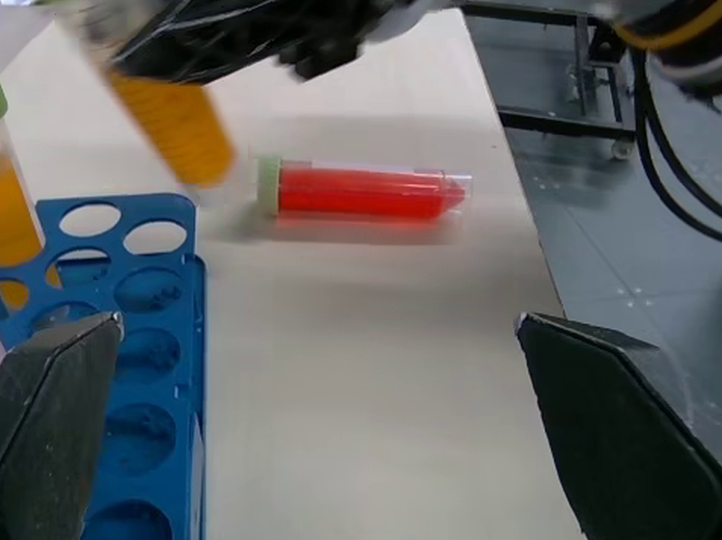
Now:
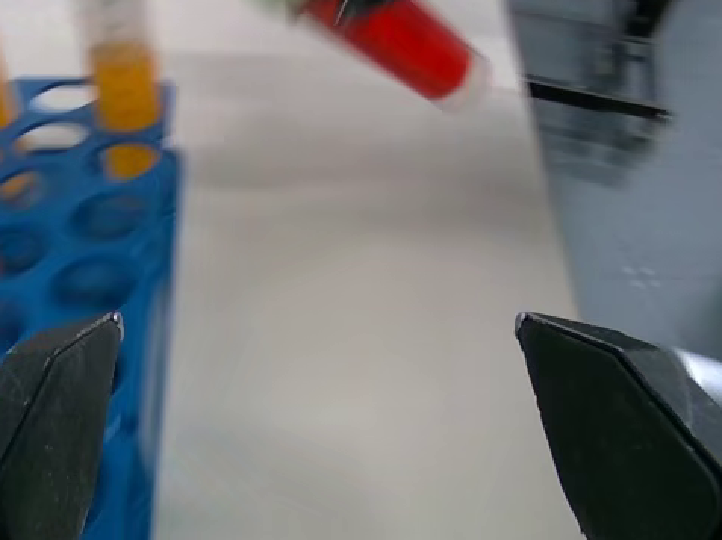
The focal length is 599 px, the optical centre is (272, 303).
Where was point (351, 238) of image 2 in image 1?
[370, 336]
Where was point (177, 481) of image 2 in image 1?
out of view
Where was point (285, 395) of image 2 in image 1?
[326, 514]
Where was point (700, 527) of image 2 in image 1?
on the gripper
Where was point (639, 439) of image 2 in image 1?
on the gripper
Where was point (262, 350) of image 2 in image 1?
[298, 466]
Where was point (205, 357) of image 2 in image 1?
[242, 479]
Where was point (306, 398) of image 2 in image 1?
[347, 516]
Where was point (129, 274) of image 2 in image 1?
[168, 414]
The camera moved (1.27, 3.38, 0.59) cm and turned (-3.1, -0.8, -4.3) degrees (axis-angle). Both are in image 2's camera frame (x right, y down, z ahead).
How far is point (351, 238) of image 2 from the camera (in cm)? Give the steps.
Same point in image 1: (370, 336)
Lens distortion: small
With the camera's turn undone = (370, 336) rotated by (3.1, 0.8, 4.3) degrees = (377, 311)
Shift in y = 311 - 238 = 73 px
Pixels from centre = 311 - 303 = 8 px
Depth = (focal length * move down - pixels from centre * move ahead) / shift = (599 * 3.38 - 8 * 0.59) / 73 = (2024.62 - 4.72) / 73 = 2019.9 / 73 = 27.7 cm
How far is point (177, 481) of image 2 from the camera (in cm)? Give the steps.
Same point in image 1: out of view, so can't triangulate
Depth: about 19.1 cm
